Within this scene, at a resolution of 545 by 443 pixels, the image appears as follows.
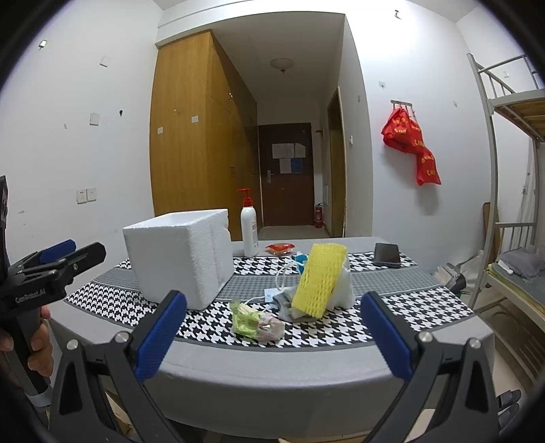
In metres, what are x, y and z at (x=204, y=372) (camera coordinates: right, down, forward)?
(-0.088, 0.181, 0.214)

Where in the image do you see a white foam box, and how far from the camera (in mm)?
(181,259), 327 mm

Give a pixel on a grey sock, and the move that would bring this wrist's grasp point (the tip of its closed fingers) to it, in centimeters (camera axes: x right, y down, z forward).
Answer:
(284, 302), offset (2.0, 8.7, 22.6)

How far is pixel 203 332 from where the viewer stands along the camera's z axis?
296 mm

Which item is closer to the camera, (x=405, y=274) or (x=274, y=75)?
(x=405, y=274)

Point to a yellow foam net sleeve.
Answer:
(320, 281)

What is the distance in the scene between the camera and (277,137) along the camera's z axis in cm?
381.8

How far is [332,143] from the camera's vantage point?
2711 mm

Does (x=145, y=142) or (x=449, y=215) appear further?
(x=145, y=142)

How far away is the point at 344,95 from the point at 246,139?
1.665 meters

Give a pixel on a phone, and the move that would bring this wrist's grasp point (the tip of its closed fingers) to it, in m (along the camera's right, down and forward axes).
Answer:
[387,254], offset (0.325, 0.027, 0.398)

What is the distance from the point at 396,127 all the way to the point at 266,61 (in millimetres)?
2002

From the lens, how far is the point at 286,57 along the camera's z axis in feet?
6.427

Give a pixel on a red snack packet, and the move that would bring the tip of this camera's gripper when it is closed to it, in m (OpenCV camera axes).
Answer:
[281, 248], offset (0.024, 0.011, 0.484)

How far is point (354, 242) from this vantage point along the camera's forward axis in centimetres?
68.3

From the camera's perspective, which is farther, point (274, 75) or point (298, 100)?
point (298, 100)

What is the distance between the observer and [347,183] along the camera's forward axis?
6.920 feet

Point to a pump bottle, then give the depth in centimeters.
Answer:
(249,232), 59.6 centimeters

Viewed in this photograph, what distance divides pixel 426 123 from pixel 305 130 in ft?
9.333

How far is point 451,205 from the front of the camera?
130.8cm

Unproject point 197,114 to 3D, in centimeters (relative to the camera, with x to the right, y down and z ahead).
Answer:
(-62.6, -98.0, 145.9)

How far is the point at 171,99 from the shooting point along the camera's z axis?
1432mm

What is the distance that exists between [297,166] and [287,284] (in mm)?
3772
